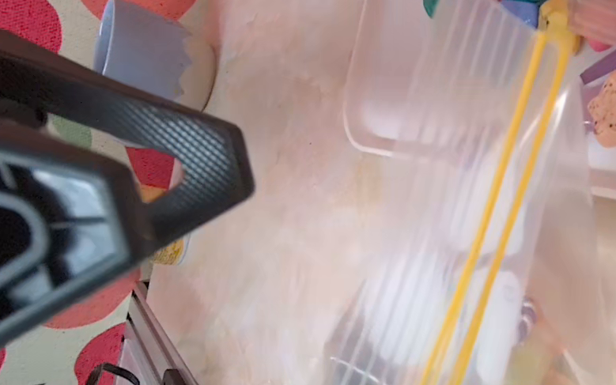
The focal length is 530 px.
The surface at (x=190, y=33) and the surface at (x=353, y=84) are 30.8 cm apart.
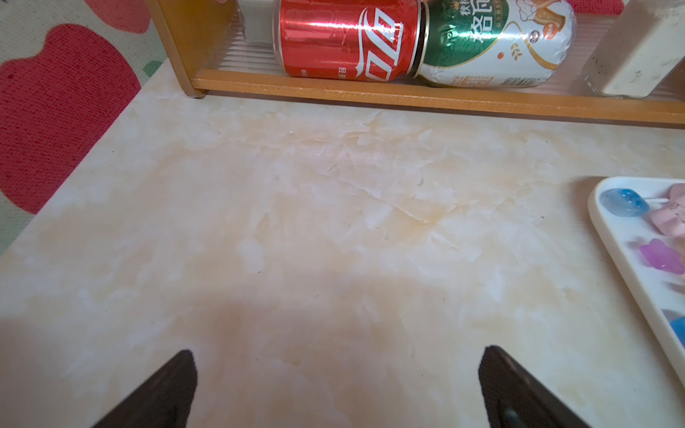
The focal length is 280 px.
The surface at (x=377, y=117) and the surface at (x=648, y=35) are 20.7 cm apart.
